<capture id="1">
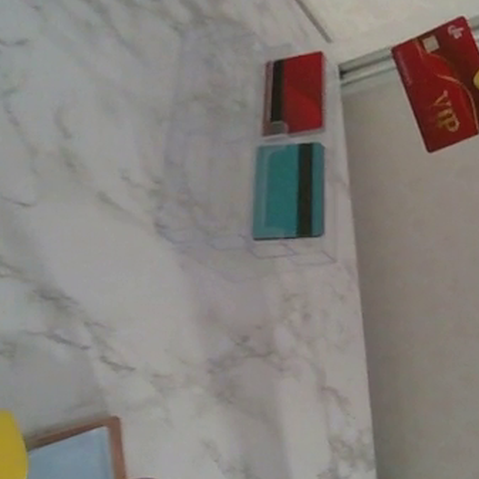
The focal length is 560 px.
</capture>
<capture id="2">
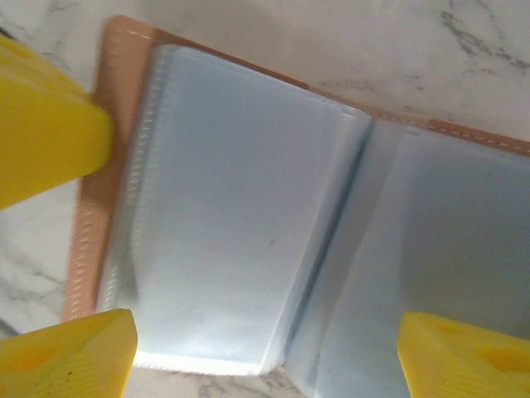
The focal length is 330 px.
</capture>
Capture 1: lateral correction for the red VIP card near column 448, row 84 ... Right.
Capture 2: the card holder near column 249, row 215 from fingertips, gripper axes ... 0.5 cm left, 2.8 cm up and 1.5 cm forward.
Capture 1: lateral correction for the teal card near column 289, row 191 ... 1.3 cm left.
